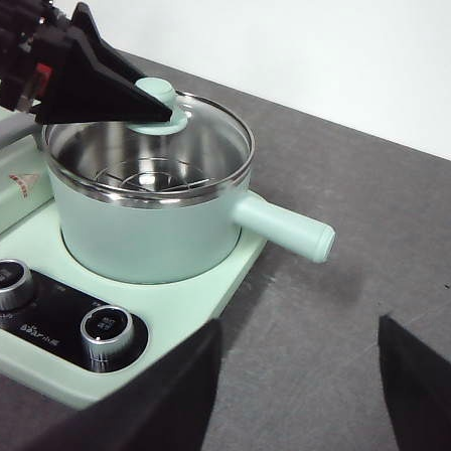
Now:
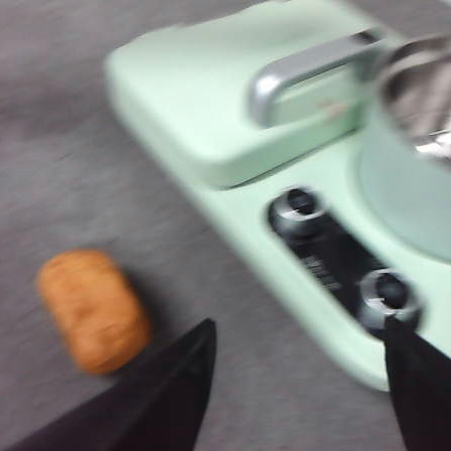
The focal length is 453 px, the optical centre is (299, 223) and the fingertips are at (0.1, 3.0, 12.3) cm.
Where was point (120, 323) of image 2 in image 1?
out of view
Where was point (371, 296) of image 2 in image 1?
[92, 334]
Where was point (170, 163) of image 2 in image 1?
out of view
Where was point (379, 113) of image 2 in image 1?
[55, 175]
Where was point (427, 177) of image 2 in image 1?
[118, 218]
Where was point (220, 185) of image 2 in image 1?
out of view
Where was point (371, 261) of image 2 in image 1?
[90, 305]
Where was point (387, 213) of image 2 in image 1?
[92, 260]
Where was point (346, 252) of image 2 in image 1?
[63, 306]
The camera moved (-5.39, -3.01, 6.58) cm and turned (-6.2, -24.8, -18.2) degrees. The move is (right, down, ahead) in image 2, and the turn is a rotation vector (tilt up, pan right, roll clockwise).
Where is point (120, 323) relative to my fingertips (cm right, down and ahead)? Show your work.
Same point in image 1: out of view, so can't triangulate
Depth ≈ 27.7 cm
Right of the camera = (x - centre x) × depth / focal length = (120 - 299) × 27.7 / 453 = -10.9 cm
Down from the camera = (y - centre y) × depth / focal length = (323 - 223) × 27.7 / 453 = 6.1 cm
From the fingertips = (right, down, depth) - fingertips = (-10.9, 6.1, 27.7) - (0.1, 3.0, 12.3) = (-11.0, 3.1, 15.4) cm
Between the fingers? no
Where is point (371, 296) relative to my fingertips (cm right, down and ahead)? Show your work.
Same point in image 1: (92, 334)
Lens distortion: small
Corrected for the turn = (92, 334) rotated by (6.2, 24.8, 18.2) degrees = (286, 242)
Disparity in x = 286 - 371 = -85 px
Pixels from centre = 286 - 299 = -13 px
Depth = (focal length × move right - pixels from centre × move ahead) / disparity = (453 × (-5.39) - (-13) × 6.58) / (-85) = (-2441.67 - (-85.54)) / (-85) = -2356.13 / (-85) = 27.7 cm
Right of the camera = (x - centre x) × depth / focal length = (371 - 299) × 27.7 / 453 = 4.4 cm
Down from the camera = (y - centre y) × depth / focal length = (296 - 223) × 27.7 / 453 = 4.5 cm
From the fingertips = (right, down, depth) - fingertips = (4.4, 4.5, 27.7) - (0.1, 3.0, 12.3) = (4.3, 1.5, 15.4) cm
Between the fingers? no
